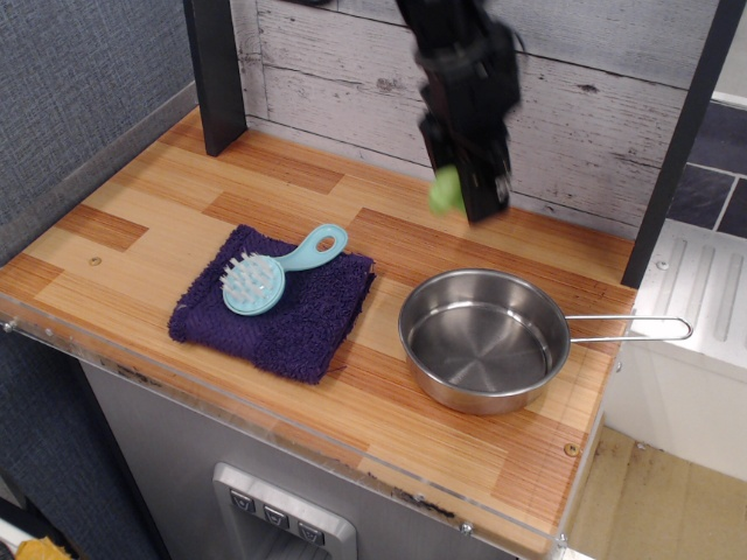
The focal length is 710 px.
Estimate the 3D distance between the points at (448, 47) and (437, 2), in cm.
2.5
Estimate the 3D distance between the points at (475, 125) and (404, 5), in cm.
7.9
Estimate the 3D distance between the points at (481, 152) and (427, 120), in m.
0.06
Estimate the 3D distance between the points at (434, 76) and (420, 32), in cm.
2.9
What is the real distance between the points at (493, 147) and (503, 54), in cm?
5.5
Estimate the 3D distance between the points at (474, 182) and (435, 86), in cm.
6.0
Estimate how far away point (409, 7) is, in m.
0.40
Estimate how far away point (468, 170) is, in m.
0.42
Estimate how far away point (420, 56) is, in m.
0.40
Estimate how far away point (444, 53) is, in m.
0.40
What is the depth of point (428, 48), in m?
0.40
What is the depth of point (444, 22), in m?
0.38
